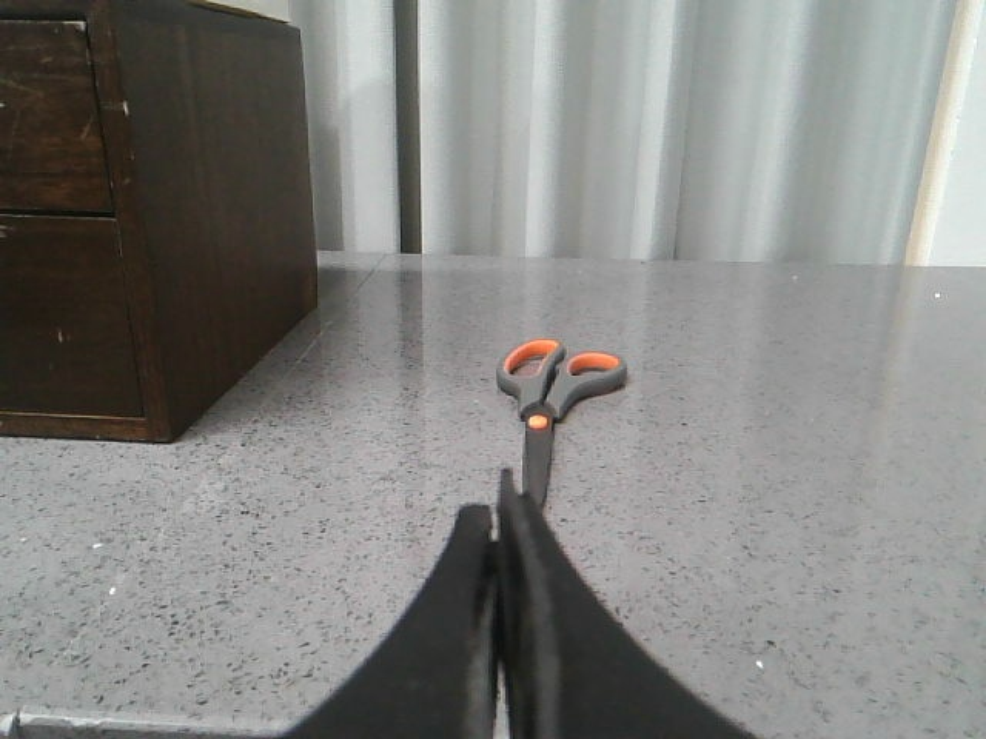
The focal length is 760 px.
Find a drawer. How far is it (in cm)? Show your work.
Position in the image: (67, 345)
Endpoints: (70, 217), (70, 413)
Size in pixels = 413 - 217 = 196 px
Physical size ~ 9.9 cm
Distance = focal length * physical size / size in pixels = 760 * 9.9 / 196 = 38.4 cm
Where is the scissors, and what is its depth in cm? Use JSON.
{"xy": [546, 381], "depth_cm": 45.2}
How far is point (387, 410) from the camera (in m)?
0.426
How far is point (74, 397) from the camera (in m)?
0.375
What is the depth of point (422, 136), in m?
0.759
